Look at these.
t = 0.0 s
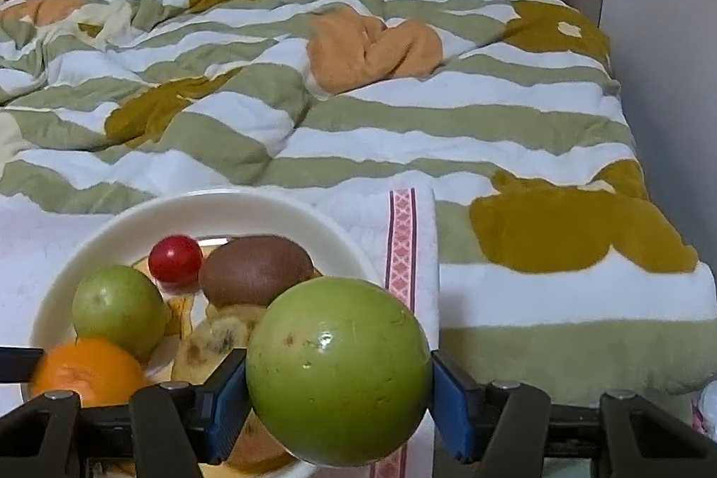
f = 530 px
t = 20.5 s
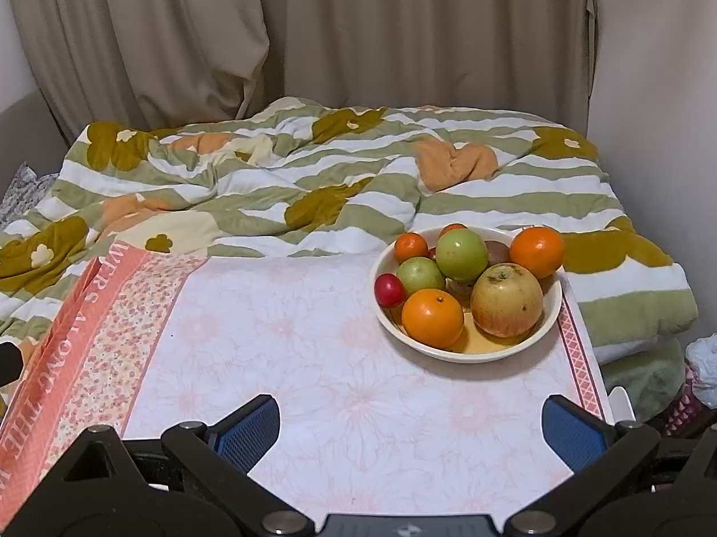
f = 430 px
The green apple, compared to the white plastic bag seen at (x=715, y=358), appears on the left side in the image.
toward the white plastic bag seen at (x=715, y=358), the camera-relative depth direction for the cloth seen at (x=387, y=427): farther
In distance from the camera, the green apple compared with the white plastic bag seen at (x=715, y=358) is closer.
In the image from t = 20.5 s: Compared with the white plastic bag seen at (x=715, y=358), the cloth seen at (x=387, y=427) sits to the left in the photo.
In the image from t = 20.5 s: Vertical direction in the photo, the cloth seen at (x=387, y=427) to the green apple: up.
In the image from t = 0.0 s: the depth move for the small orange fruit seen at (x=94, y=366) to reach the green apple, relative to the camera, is closer
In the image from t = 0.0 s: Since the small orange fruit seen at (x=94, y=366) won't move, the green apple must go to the left in the image to meet it.
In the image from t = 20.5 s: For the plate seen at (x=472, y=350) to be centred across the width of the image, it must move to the left.
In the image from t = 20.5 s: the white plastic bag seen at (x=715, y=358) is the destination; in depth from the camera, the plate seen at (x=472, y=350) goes farther
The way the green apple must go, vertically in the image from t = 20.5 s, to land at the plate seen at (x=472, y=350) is down.
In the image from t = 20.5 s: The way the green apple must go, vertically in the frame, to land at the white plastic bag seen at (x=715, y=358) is down.
